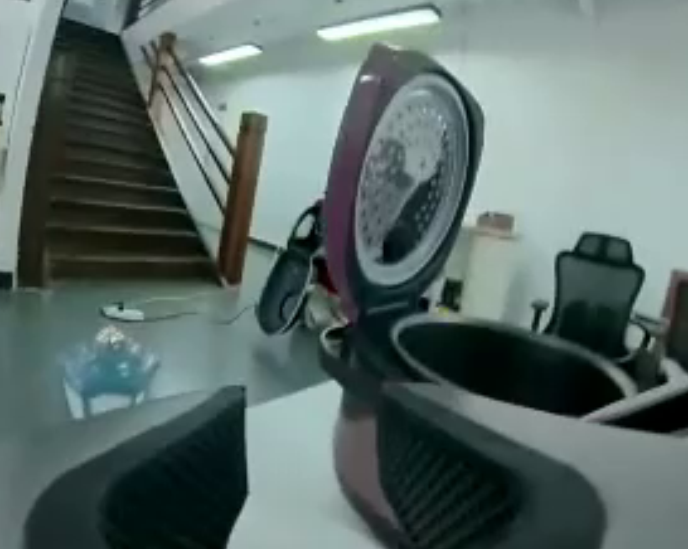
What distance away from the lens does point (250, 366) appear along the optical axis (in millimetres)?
1774

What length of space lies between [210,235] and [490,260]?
84.09 inches

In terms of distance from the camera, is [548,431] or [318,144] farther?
[318,144]

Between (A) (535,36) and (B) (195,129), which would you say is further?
(B) (195,129)

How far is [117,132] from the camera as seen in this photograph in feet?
10.115

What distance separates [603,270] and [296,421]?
218.2 cm

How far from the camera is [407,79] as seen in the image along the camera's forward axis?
1.026 ft

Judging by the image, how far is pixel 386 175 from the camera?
373 mm

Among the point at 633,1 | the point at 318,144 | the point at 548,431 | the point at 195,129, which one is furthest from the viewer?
the point at 318,144

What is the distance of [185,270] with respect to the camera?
8.512 feet

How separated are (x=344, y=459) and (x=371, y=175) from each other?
27.5cm

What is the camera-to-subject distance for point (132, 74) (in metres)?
3.950

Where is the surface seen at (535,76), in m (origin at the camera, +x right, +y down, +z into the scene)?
(1.484, -1.435, 2.481)

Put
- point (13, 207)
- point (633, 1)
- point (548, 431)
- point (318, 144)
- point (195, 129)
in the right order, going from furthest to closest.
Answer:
point (318, 144), point (195, 129), point (633, 1), point (13, 207), point (548, 431)

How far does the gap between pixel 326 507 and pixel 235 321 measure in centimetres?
191.2

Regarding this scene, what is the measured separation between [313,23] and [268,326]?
317.9cm

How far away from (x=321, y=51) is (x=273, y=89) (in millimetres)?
784

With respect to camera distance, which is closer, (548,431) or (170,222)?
(548,431)

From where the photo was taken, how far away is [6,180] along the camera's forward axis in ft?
4.871

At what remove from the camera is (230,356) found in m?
1.808

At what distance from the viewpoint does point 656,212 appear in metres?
2.116

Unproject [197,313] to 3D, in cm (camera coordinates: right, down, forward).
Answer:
(-84.0, 24.4, 213.1)

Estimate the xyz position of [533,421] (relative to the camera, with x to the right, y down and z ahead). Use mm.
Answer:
(44, 36, 86)
